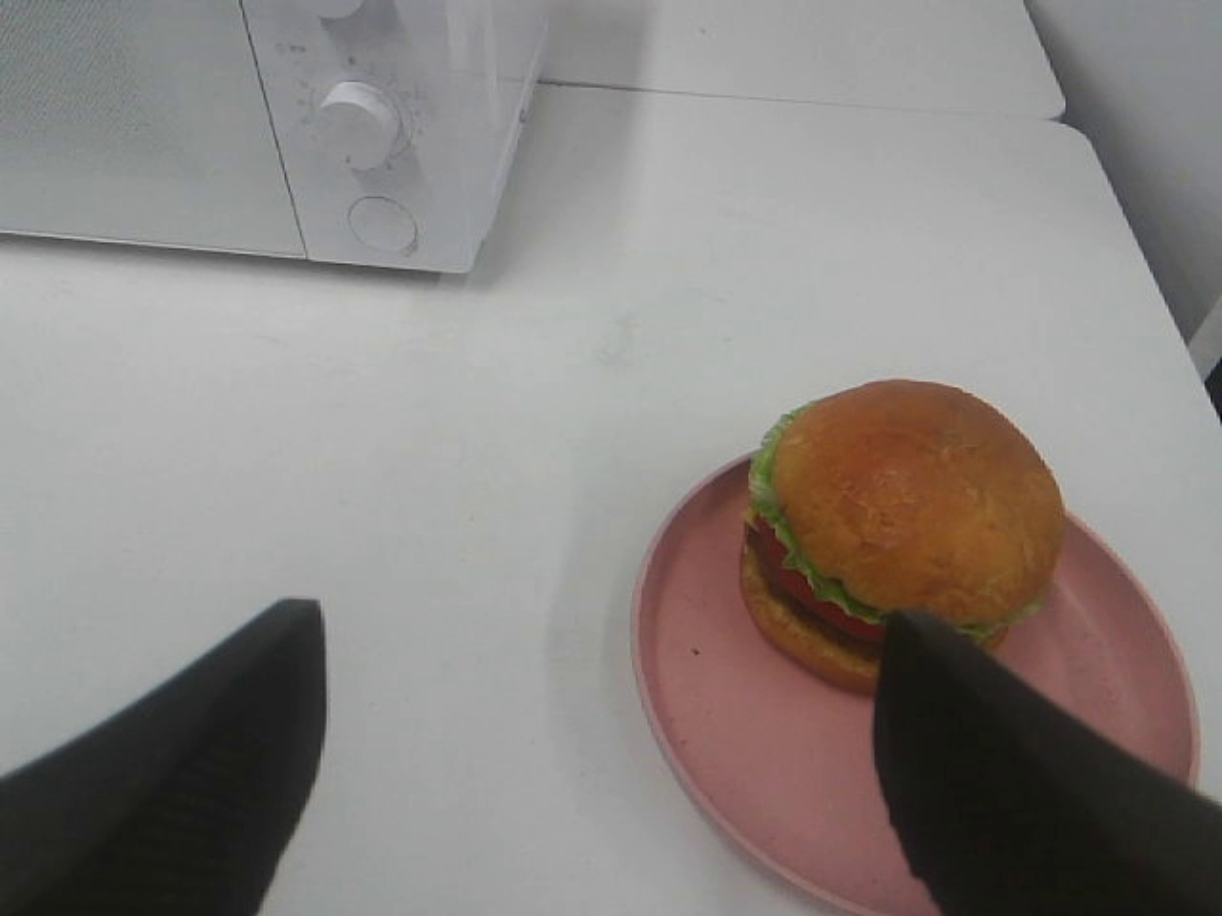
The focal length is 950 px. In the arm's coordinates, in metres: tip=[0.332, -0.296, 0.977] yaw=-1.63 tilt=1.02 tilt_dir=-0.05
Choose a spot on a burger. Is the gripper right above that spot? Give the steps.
Burger: pixel (902, 520)
Going straight down, the gripper lands: below the picture
Error right in the picture ~ 0.099 m
Error up in the picture ~ 0.120 m
Picture right, in the arm's axes = (cos(yaw), sin(yaw)) = (cos(-1.63), sin(-1.63)) = (-0.059, -0.998)
Picture up, in the arm's axes = (-sin(yaw), cos(yaw)) = (0.998, -0.059)
Move = error right * picture right + error up * picture up = 0.099 * (-0.059, -0.998) + 0.120 * (0.998, -0.059) = (0.114, -0.106) m
Goal = tip + move = (0.332, -0.296) + (0.114, -0.106) = (0.446, -0.402) m
Length of the move = sqrt(0.114**2 + (-0.106)**2) = 0.156 m
Lined up (within 0.02 m)? 0.156 >= 0.02, so no
